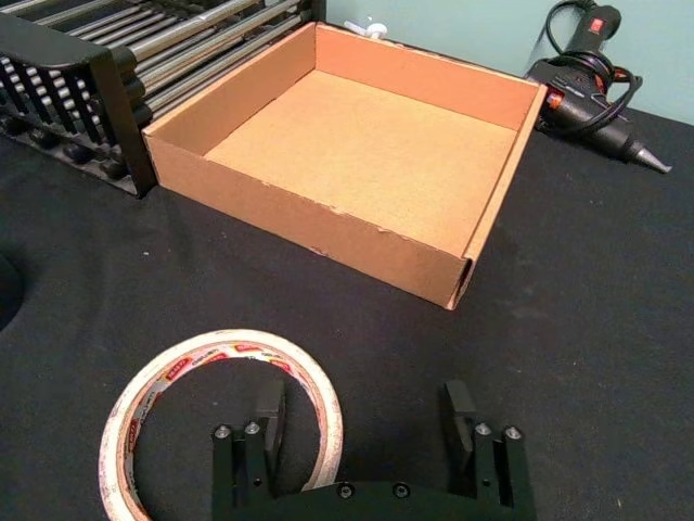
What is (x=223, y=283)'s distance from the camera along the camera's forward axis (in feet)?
0.739

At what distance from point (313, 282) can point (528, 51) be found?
0.325 meters

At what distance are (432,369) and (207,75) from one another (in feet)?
0.770

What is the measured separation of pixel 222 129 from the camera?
0.993ft

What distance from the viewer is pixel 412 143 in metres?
0.317

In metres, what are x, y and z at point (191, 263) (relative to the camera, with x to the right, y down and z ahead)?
(-0.086, -0.002, 0.233)

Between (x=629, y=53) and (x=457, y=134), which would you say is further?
(x=629, y=53)

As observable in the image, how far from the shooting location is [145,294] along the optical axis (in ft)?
0.715

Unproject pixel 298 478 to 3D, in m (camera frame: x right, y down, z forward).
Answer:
(-0.020, 0.083, 0.167)

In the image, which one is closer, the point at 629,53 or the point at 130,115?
the point at 130,115

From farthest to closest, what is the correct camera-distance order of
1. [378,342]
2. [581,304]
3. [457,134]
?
[457,134], [581,304], [378,342]

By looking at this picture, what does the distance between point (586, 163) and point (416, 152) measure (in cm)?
12.6

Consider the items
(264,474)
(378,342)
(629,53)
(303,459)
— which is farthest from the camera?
(629,53)

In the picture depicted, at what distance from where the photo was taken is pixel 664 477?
17.3cm

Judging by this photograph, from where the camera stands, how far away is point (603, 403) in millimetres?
192

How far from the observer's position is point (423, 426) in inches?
7.15

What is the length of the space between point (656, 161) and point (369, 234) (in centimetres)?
24.3

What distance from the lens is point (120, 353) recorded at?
196 millimetres

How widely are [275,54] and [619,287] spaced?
0.285 m

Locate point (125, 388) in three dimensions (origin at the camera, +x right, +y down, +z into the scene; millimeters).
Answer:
(-98, 53, 186)

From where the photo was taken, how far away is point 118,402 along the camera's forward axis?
0.170m

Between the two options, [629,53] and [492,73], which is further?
[629,53]

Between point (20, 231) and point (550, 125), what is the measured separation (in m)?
0.368
